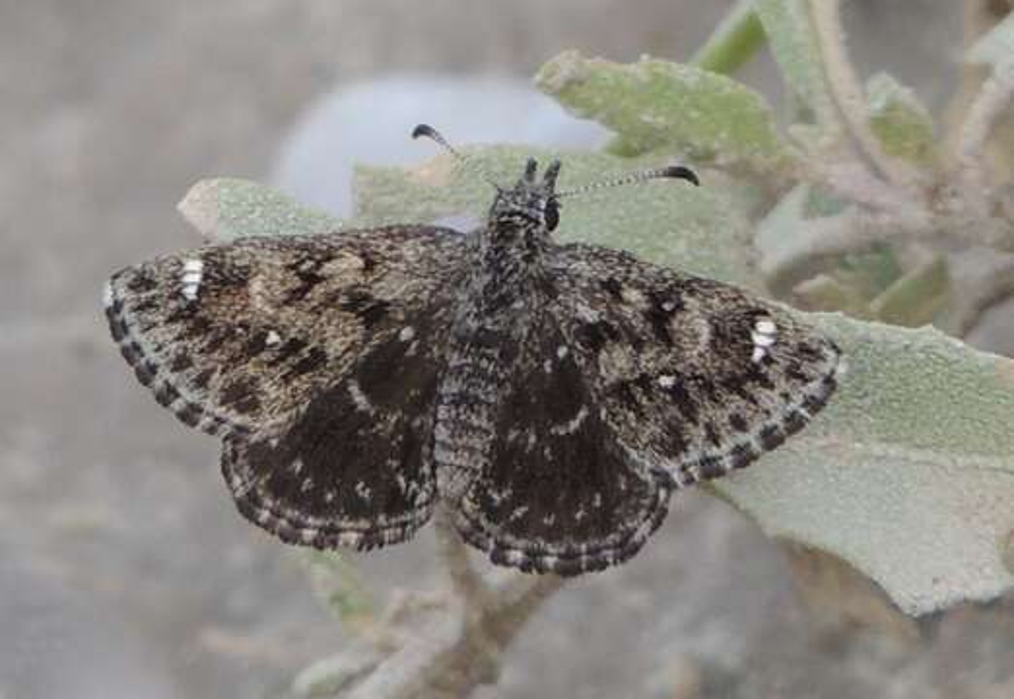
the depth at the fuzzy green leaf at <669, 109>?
8.8 centimetres.
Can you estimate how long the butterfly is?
2.5 centimetres.
